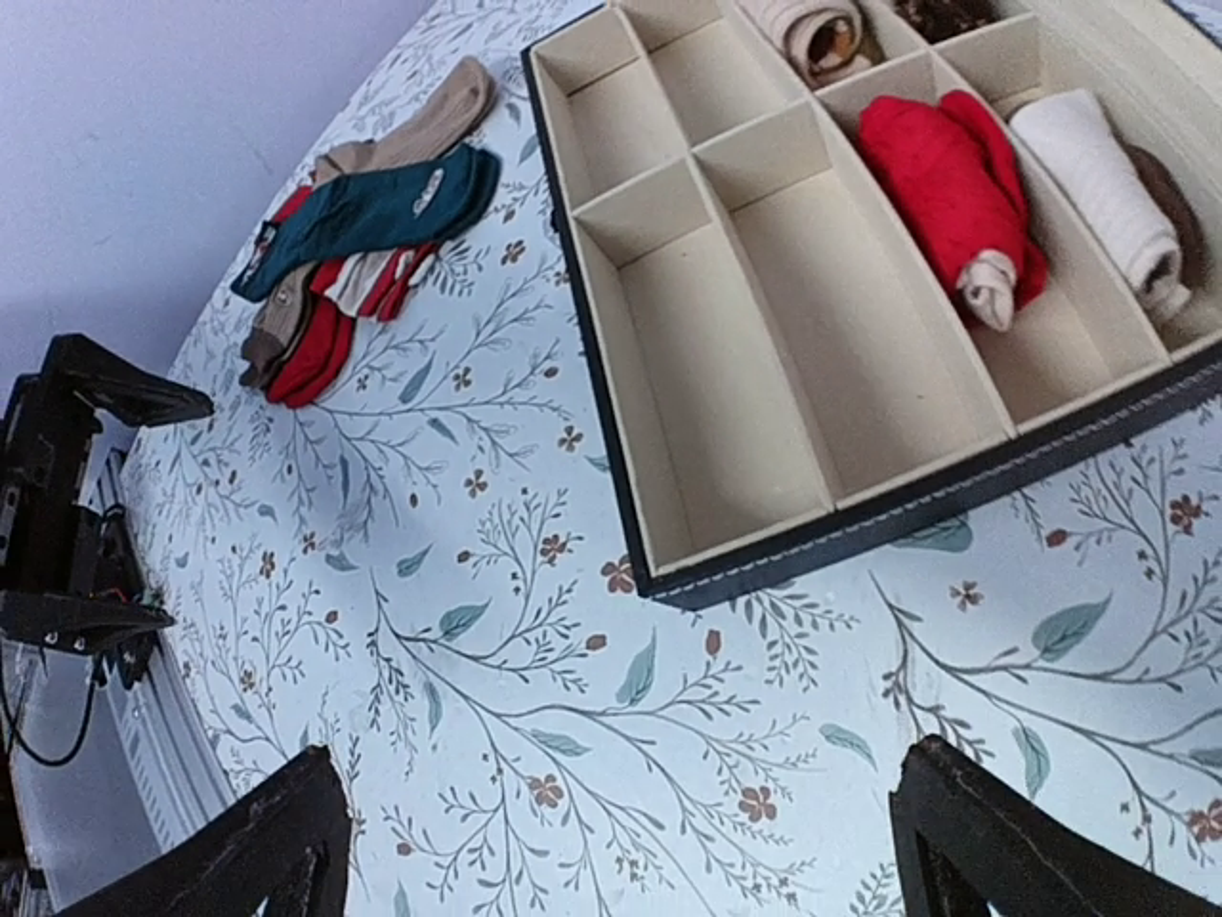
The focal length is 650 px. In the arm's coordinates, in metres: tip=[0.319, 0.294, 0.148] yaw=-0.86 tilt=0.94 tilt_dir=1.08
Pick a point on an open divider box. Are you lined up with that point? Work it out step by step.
Open divider box: at (917, 507)
Spot straight below the gripper: (802, 742)
Error right in the picture ~ 0.050 m
Error up in the picture ~ 0.066 m
Picture right, in the arm's axes = (cos(yaw), sin(yaw)) = (cos(-0.86), sin(-0.86)) = (0.652, -0.758)
Picture up, in the arm's axes = (-sin(yaw), cos(yaw)) = (0.758, 0.652)
Move = error right * picture right + error up * picture up = 0.050 * (0.652, -0.758) + 0.066 * (0.758, 0.652) = (0.083, 0.005) m
Target = tip + move = (0.319, 0.294) + (0.083, 0.005) = (0.402, 0.299) m
Distance to move = sqrt(0.083**2 + 0.005**2) = 0.083 m
Lined up (within 0.02 m)? 0.083 >= 0.02, so no
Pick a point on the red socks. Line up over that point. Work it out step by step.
Red socks: at (949, 191)
Spot straight below the gripper: (802, 742)
Error right in the picture ~ 0.089 m
Error up in the picture ~ 0.163 m
Picture right, in the arm's axes = (cos(yaw), sin(yaw)) = (cos(-0.86), sin(-0.86)) = (0.652, -0.758)
Picture up, in the arm's axes = (-sin(yaw), cos(yaw)) = (0.758, 0.652)
Move = error right * picture right + error up * picture up = 0.089 * (0.652, -0.758) + 0.163 * (0.758, 0.652) = (0.182, 0.039) m
Target = tip + move = (0.319, 0.294) + (0.182, 0.039) = (0.501, 0.333) m
Distance to move = sqrt(0.182**2 + 0.039**2) = 0.186 m
Already lined up (within 0.02 m)? 0.186 >= 0.02, so no
